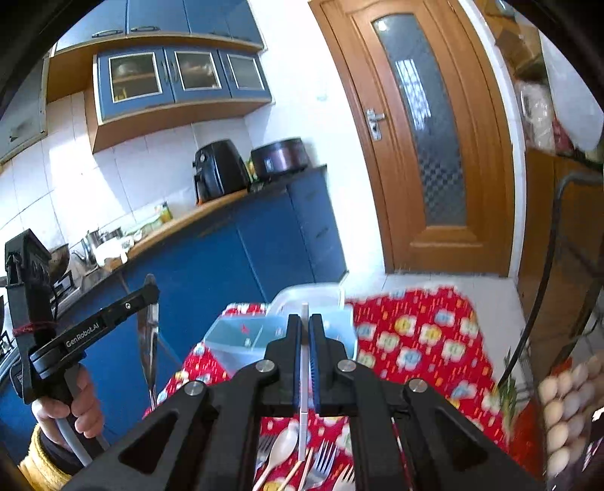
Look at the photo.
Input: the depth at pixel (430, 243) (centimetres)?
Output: 125.0 centimetres
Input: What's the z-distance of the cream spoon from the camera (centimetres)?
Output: 22.3 centimetres
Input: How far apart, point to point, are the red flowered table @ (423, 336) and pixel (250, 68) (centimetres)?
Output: 162.2 centimetres
